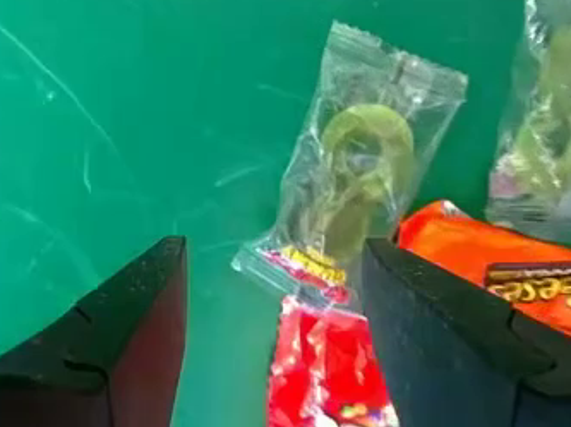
Going by the hand-eye camera, the hand must shift toward the red pack at x=333, y=426 down.
Aligning the TCP with the red pack at x=333, y=426 requires a shift to the right.
Looking down the gripper's axis, the fingertips are behind the red pack at x=333, y=426 by 1.2 inches.
